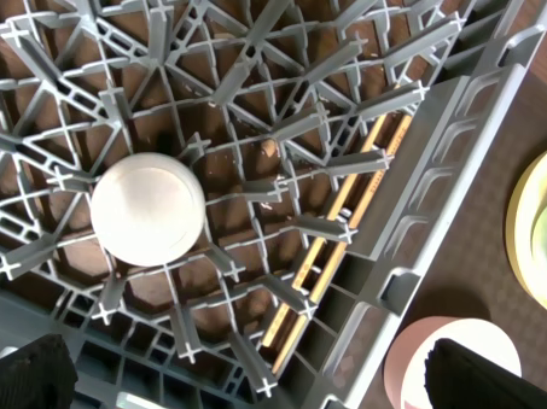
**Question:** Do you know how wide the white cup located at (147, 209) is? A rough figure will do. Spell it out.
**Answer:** fifty-seven millimetres

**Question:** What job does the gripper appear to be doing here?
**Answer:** It seems to be loading or unloading a dish rack.

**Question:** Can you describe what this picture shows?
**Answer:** Seen from above, a grey plastic rack holds a round white item and two thin wooden sticks, with a pink item and a yellow item to its right and dark gripper tips at the bottom edge.

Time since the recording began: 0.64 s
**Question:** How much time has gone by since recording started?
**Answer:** 0.64 s

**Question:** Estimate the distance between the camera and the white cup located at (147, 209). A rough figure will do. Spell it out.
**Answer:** one hundred ninety-six millimetres

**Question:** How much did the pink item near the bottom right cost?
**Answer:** Can't tell from the photo.

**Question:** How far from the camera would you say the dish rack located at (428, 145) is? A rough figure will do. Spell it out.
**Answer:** three hundred three millimetres

